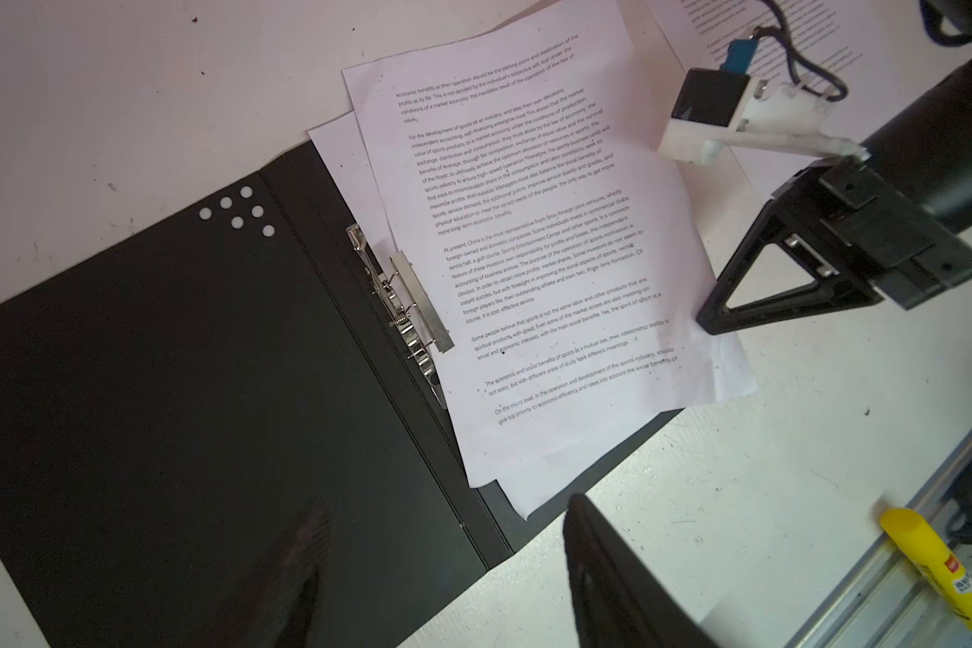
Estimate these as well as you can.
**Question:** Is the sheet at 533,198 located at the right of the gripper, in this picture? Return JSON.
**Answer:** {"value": true}

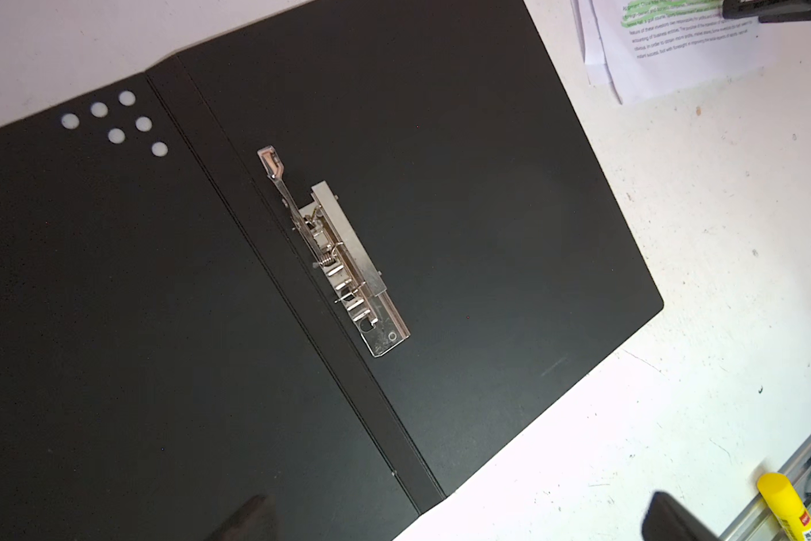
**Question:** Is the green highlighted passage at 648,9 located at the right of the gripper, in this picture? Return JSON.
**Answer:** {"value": true}

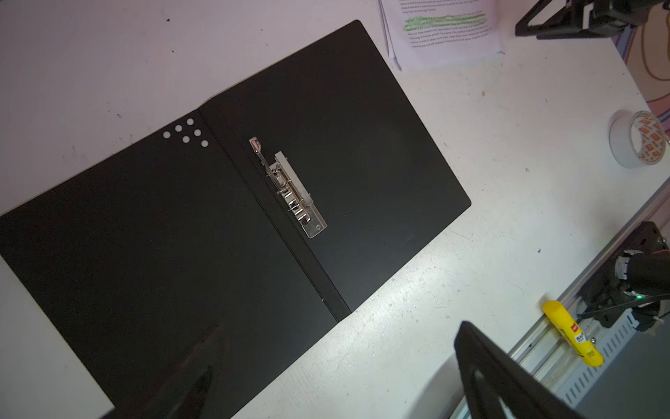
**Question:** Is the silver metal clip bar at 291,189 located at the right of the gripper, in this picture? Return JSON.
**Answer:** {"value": false}

